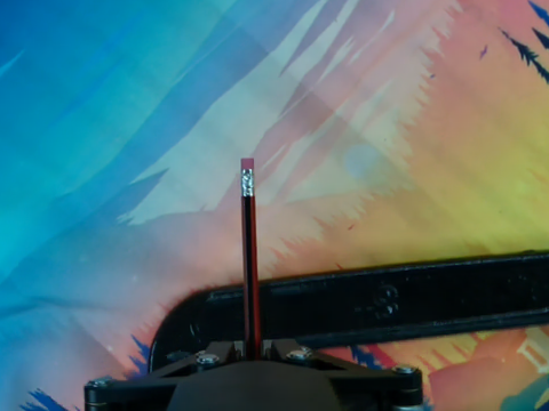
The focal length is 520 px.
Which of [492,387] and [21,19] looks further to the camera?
[492,387]

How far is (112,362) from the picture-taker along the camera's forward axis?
327mm

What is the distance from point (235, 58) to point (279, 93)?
0.03 metres

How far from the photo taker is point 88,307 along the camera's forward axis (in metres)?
0.33

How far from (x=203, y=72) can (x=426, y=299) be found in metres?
0.20

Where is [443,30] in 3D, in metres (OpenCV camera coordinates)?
(0.103, -0.107, 0.322)

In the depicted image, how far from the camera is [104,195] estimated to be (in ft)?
1.05

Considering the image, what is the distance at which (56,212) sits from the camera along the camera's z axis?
0.32 metres

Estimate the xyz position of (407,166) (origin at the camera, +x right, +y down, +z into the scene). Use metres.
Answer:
(0.083, -0.025, 0.327)

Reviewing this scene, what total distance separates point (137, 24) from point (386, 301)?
0.23m

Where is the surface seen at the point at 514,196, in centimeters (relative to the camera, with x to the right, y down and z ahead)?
(15.0, -0.5, 33.0)

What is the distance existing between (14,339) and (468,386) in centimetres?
29.2

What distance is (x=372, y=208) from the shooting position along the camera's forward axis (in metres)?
0.33

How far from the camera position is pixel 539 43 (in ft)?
1.06

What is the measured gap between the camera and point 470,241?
1.087ft

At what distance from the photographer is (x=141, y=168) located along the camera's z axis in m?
0.32

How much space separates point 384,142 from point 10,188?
0.772 feet

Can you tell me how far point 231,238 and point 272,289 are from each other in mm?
42

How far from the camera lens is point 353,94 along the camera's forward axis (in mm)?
323
